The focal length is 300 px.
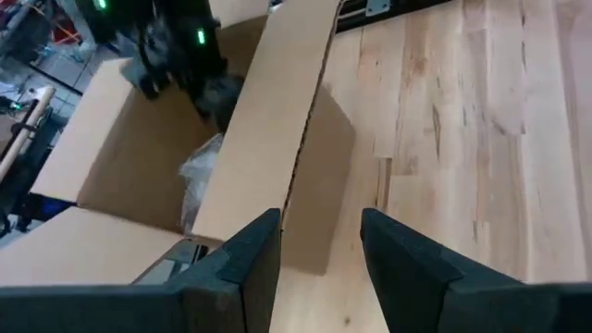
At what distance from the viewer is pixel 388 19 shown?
0.63 meters

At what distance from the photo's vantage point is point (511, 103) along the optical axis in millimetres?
441

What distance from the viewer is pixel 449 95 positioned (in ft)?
1.62

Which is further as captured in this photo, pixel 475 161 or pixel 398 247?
pixel 475 161

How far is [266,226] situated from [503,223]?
41.2 centimetres

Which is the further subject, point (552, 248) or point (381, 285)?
point (552, 248)

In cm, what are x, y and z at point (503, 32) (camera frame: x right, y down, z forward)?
(33.9, -22.6, 49.0)

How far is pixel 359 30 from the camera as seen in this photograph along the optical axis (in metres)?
0.66

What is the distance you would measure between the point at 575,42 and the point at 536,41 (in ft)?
0.15

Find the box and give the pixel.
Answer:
[268, 139]

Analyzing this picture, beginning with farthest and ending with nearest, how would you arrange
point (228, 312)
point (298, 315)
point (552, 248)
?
point (298, 315) → point (552, 248) → point (228, 312)

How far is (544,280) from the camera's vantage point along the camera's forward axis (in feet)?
1.13

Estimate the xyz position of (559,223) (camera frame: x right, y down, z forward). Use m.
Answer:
(0.315, 0.065, 0.358)

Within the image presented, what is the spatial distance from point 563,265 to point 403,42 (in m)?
0.45

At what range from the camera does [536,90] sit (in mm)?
430

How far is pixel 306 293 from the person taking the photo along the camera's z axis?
0.48 meters

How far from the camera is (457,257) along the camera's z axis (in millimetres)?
68

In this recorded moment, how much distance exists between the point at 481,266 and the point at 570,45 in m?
0.55
